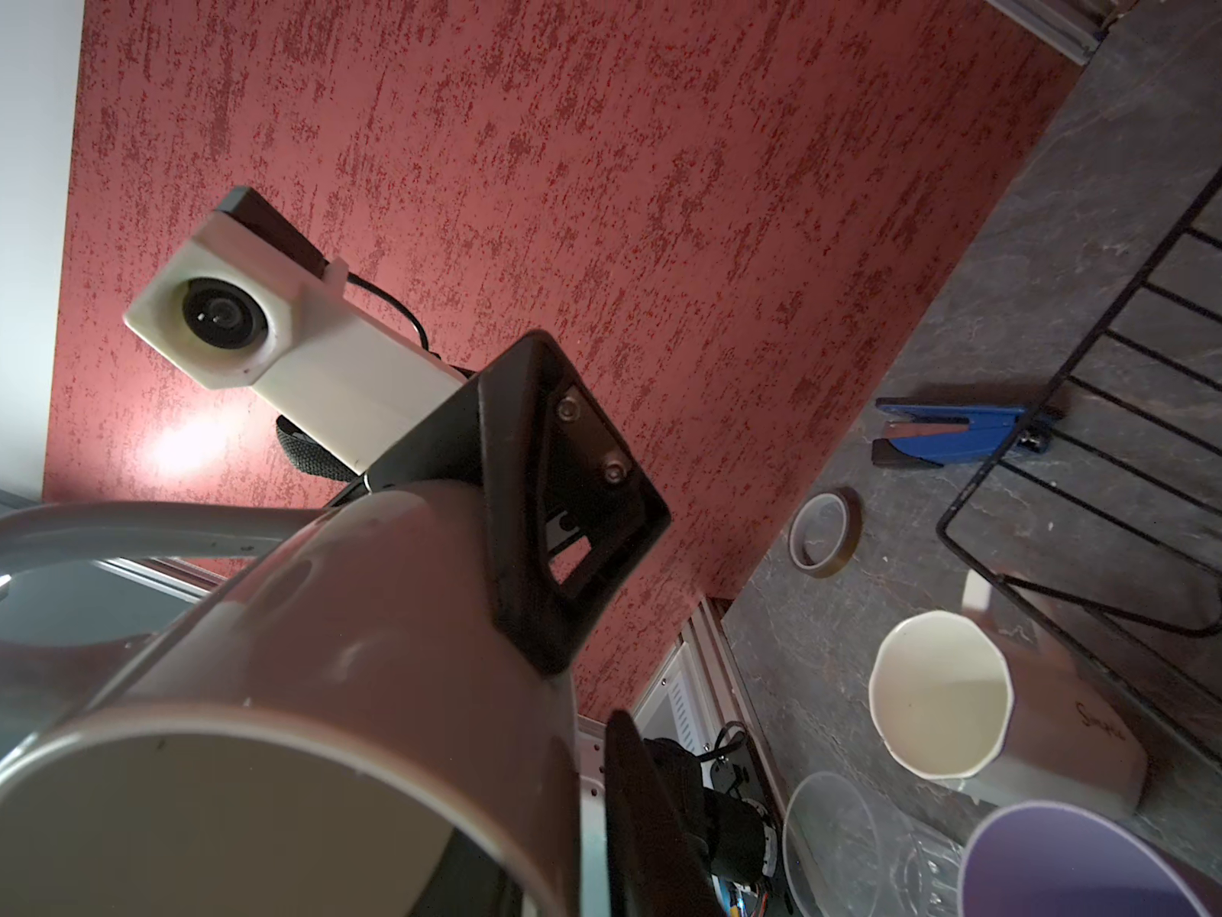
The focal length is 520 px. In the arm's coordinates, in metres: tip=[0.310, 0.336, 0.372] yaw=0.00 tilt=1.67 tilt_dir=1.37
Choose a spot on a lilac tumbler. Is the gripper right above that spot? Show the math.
Lilac tumbler: at (1052, 861)
Going straight down, the gripper lands: right of the image
Gap right in the image ~ -0.034 m
Gap up in the image ~ 0.093 m
Image right, in the arm's axes = (cos(yaw), sin(yaw)) = (cos(0.00), sin(0.00)) = (1.000, 0.000)
Image up, in the arm's axes = (-sin(yaw), cos(yaw)) = (0.000, 1.000)
Move = gap right * image right + gap up * image up = -0.034 * (1.000, 0.000) + 0.093 * (0.000, 1.000) = (-0.034, 0.093) m
New position = tip + move = (0.310, 0.336) + (-0.034, 0.093) = (0.276, 0.429) m
Length of the move = sqrt((-0.034)**2 + 0.093**2) = 0.099 m
Lined up (within 0.02 m)? 0.099 >= 0.02, so no
